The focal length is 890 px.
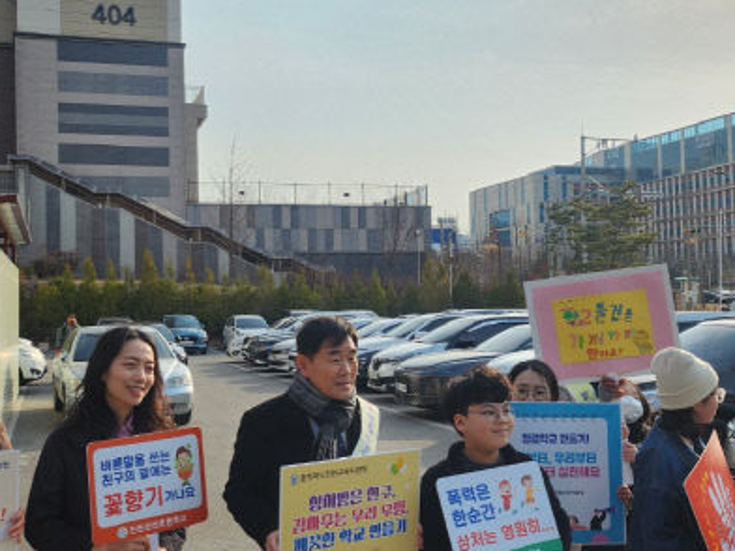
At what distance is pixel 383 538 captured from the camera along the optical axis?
3.15 metres

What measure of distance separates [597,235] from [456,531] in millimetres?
47187

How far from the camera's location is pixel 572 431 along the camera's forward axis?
3989 millimetres

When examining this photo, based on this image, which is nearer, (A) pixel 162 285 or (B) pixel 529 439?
(B) pixel 529 439

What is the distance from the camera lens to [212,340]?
40.3 meters

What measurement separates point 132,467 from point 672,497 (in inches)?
78.0

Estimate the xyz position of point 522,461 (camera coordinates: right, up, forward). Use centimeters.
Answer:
(56, -68, 327)

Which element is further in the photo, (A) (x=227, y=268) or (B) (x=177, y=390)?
(A) (x=227, y=268)

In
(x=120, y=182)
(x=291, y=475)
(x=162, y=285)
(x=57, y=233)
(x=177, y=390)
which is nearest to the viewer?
(x=291, y=475)

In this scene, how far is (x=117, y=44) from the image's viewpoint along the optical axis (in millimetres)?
63842

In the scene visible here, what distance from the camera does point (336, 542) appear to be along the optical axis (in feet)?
9.98

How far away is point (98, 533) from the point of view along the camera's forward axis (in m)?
2.98

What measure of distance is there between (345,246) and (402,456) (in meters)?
65.2

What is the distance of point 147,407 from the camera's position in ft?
10.9

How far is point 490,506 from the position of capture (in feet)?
10.3

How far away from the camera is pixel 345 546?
3.06 meters

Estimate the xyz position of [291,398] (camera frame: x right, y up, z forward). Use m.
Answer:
(-0.27, -0.44, 3.18)

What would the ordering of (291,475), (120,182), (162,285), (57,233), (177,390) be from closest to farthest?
(291,475)
(177,390)
(162,285)
(57,233)
(120,182)

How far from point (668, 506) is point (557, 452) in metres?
0.71

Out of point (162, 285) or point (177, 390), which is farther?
point (162, 285)

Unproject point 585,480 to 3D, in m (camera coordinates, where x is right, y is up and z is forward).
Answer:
(0.98, -0.92, 4.02)

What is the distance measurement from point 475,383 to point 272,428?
2.43 feet

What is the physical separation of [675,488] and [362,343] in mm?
17631
